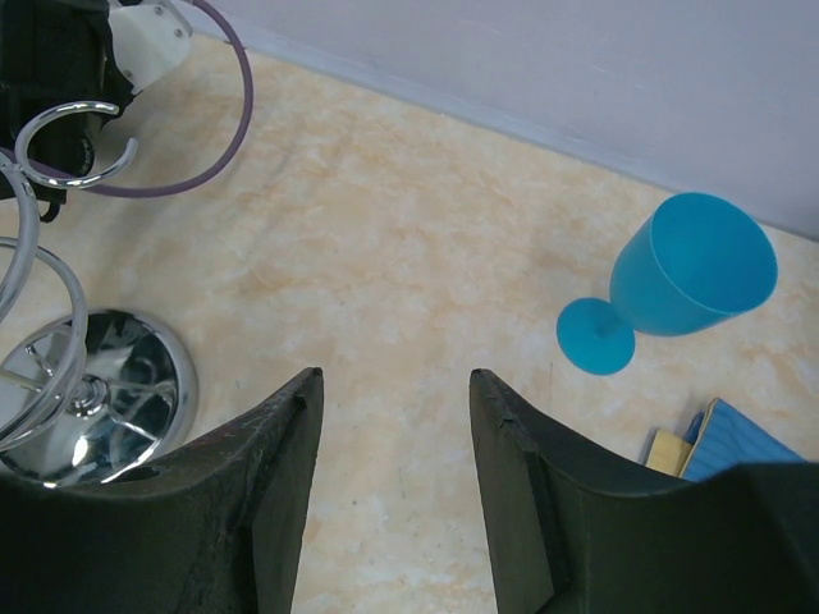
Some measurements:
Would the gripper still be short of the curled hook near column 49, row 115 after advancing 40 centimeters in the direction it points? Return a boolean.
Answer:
False
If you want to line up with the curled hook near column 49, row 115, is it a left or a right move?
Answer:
Left
